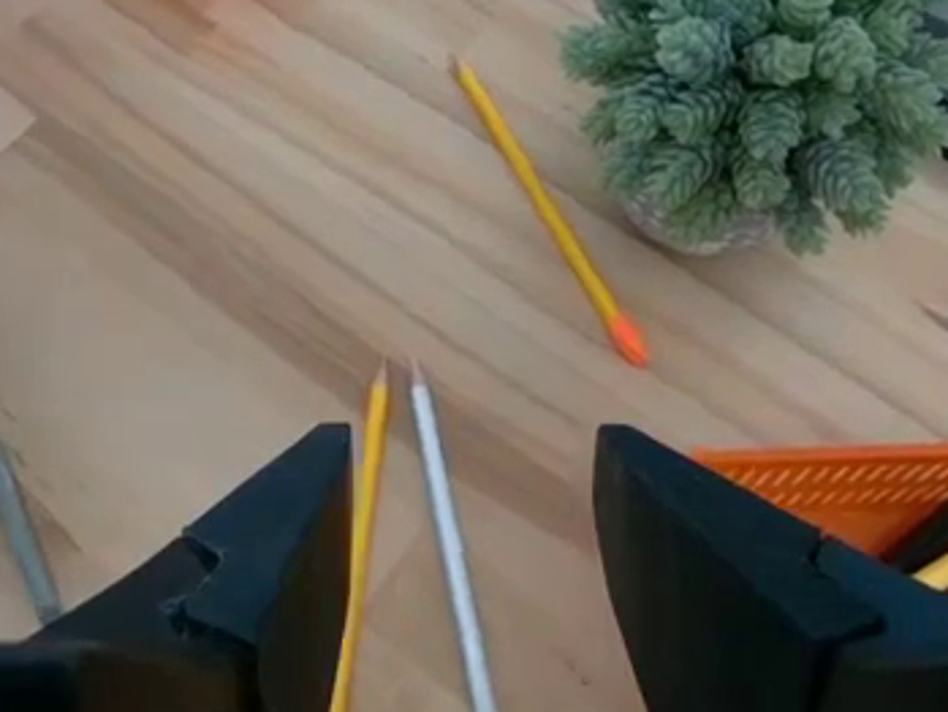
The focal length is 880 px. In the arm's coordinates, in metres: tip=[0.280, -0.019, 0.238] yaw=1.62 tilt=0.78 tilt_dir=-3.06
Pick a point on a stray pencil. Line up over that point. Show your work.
Stray pencil: at (452, 563)
Where the gripper would land: (448, 623)
Gap right in the image: about 0.001 m
Gap up in the image: about 0.021 m
Image right, in the arm's axes = (cos(yaw), sin(yaw)) = (cos(1.62), sin(1.62)) = (-0.049, 0.999)
Image up, in the arm's axes = (-sin(yaw), cos(yaw)) = (-0.999, -0.049)
Move = gap right * image right + gap up * image up = 0.001 * (-0.049, 0.999) + 0.021 * (-0.999, -0.049) = (-0.021, 0.000) m
Target = tip + move = (0.280, -0.019) + (-0.021, 0.000) = (0.259, -0.019) m
Distance to move = sqrt((-0.021)^2 + 0.000^2) = 0.021 m
Lined up to begin with (within 0.02 m)? 0.021 >= 0.02, so no
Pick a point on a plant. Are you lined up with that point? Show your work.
Plant: at (767, 66)
Where the gripper would land: (448, 623)
Gap right in the image: about 0.107 m
Gap up in the image: about 0.166 m
Image right, in the arm's axes = (cos(yaw), sin(yaw)) = (cos(1.62), sin(1.62)) = (-0.049, 0.999)
Image up, in the arm's axes = (-sin(yaw), cos(yaw)) = (-0.999, -0.049)
Move = gap right * image right + gap up * image up = 0.107 * (-0.049, 0.999) + 0.166 * (-0.999, -0.049) = (-0.171, 0.099) m
Target = tip + move = (0.280, -0.019) + (-0.171, 0.099) = (0.109, 0.080) m
Distance to move = sqrt((-0.171)^2 + 0.099^2) = 0.198 m
Lined up (within 0.02 m)? 0.198 >= 0.02, so no
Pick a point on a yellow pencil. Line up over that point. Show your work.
Yellow pencil: at (628, 338)
Where the gripper would land: (448, 623)
Gap right in the image: about 0.080 m
Gap up in the image: about 0.116 m
Image right, in the arm's axes = (cos(yaw), sin(yaw)) = (cos(1.62), sin(1.62)) = (-0.049, 0.999)
Image up, in the arm's axes = (-sin(yaw), cos(yaw)) = (-0.999, -0.049)
Move = gap right * image right + gap up * image up = 0.080 * (-0.049, 0.999) + 0.116 * (-0.999, -0.049) = (-0.120, 0.074) m
Target = tip + move = (0.280, -0.019) + (-0.120, 0.074) = (0.160, 0.055) m
Distance to move = sqrt((-0.120)^2 + 0.074^2) = 0.141 m
Lined up to begin with (within 0.02 m)? 0.141 >= 0.02, so no
